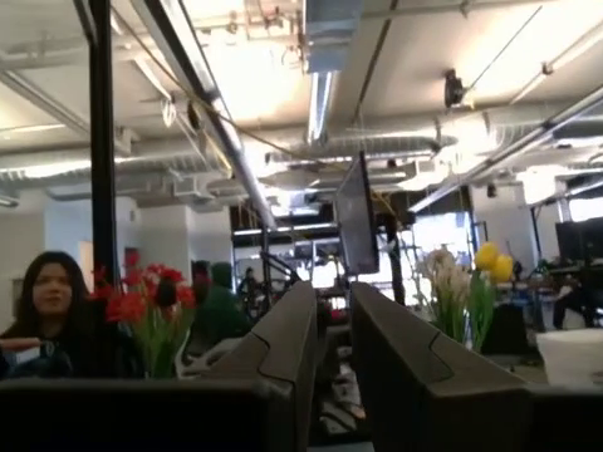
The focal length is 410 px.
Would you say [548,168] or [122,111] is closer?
[122,111]

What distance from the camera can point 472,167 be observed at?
538.2 cm

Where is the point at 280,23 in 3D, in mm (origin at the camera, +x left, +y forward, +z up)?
(150, 2907, 1449)

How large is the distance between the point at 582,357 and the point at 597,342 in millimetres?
133

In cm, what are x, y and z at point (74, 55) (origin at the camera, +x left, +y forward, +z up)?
(148.8, 263.6, 111.6)

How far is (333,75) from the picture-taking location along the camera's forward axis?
3.292 metres

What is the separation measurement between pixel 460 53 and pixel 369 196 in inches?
127.33

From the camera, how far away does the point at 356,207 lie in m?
1.322

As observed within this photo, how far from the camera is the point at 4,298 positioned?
4.479 meters

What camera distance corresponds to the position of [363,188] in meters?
1.216

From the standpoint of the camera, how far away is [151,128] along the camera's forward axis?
14.528ft

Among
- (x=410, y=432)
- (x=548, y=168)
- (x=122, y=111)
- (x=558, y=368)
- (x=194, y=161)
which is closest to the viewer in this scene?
(x=410, y=432)

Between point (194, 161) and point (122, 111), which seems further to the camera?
point (194, 161)

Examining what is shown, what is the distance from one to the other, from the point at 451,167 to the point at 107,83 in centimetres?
525.5

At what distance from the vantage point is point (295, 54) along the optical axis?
3323mm

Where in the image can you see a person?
(48, 308)

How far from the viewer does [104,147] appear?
0.778 meters

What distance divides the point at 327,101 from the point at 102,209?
3.194 meters
